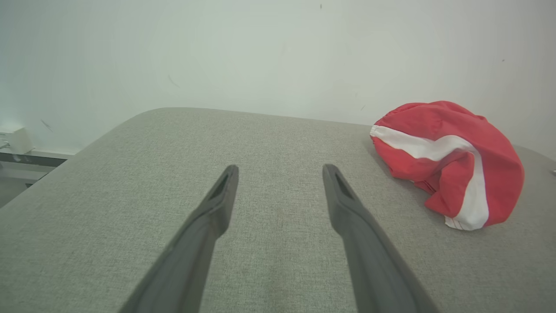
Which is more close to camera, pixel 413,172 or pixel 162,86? pixel 413,172
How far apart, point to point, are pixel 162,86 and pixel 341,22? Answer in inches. 20.8
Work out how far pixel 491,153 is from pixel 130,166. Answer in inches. 17.5
